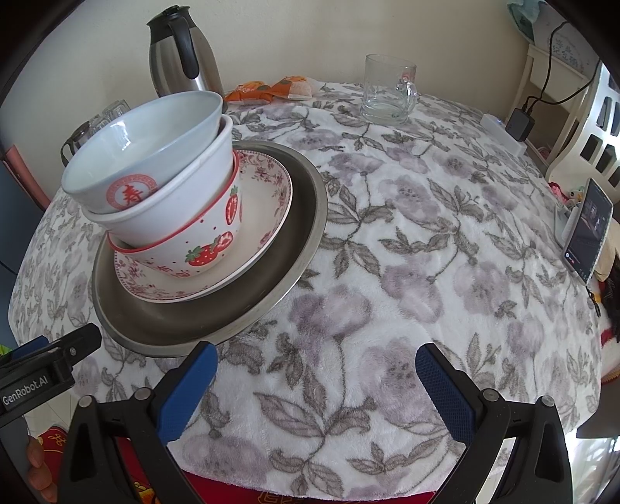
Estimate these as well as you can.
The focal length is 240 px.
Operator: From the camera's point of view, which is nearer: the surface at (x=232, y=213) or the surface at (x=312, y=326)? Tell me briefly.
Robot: Closer: the surface at (x=232, y=213)
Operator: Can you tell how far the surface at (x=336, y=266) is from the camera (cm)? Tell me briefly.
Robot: About 21.1 centimetres from the camera.
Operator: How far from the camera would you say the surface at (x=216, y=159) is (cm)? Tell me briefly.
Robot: Close to 11.3 centimetres.
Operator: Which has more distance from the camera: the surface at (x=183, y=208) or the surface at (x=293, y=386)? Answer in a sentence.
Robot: The surface at (x=293, y=386) sits farther back.
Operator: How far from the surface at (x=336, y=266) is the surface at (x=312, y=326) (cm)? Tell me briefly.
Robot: Somewhere around 5.8 centimetres.
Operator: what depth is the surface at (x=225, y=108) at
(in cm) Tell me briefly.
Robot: Roughly 37.1 centimetres from the viewpoint.
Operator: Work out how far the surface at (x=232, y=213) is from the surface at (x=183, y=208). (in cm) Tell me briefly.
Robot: ~4.3 centimetres
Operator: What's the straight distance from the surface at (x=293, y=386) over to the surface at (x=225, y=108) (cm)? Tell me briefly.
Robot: About 49.2 centimetres apart.
